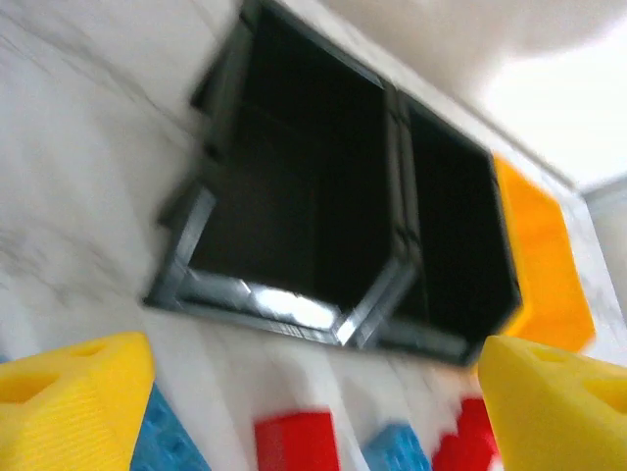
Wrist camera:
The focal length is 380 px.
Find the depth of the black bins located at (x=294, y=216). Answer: 11 inches
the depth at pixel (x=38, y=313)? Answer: 7 inches
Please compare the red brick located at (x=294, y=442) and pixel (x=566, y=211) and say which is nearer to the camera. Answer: The red brick located at (x=294, y=442)
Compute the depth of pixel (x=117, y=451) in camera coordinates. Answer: 3 inches
